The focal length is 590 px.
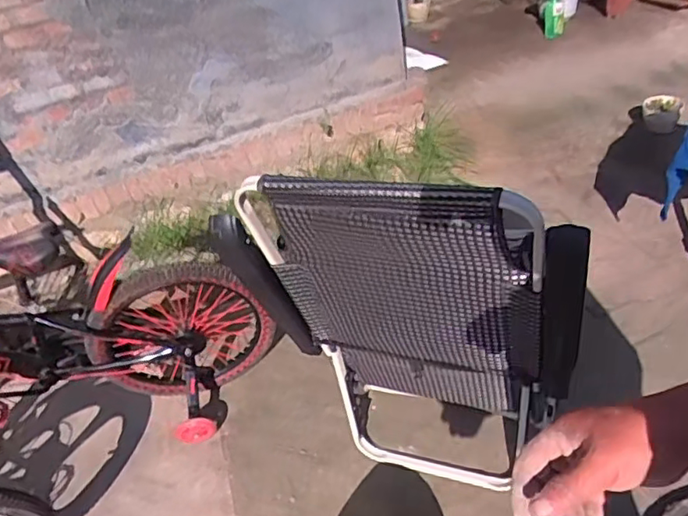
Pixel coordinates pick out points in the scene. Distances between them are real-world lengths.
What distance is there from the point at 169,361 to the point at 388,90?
162.2 cm

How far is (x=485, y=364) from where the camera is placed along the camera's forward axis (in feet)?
3.780

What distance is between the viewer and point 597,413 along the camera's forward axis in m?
0.421

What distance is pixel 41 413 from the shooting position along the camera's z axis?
6.175 ft

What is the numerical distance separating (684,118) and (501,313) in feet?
5.534

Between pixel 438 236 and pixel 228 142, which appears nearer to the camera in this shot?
pixel 438 236

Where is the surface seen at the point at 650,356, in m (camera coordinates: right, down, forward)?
(0.847, 0.272, 1.588)

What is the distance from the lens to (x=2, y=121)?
2.176 metres

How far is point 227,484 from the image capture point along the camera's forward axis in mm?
1483

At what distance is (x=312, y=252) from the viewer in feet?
3.529

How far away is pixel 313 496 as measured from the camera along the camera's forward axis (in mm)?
1455

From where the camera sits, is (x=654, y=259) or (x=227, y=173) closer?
(x=654, y=259)

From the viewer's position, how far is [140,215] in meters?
2.552

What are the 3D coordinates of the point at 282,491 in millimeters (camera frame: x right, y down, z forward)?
(-150, 577, 1458)

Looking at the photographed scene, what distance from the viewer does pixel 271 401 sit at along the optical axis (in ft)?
5.697

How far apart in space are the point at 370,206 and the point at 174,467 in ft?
3.497

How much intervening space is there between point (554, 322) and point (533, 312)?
44mm

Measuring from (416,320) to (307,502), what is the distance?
0.605 meters

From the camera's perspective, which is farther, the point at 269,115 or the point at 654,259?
the point at 269,115

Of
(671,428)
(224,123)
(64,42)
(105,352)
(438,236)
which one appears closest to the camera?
(671,428)

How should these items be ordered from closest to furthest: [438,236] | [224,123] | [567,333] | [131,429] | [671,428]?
1. [671,428]
2. [438,236]
3. [567,333]
4. [131,429]
5. [224,123]

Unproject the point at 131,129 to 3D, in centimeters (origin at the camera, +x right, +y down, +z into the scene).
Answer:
(-83.5, -50.8, 237.3)

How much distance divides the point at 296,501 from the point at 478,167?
5.344 ft
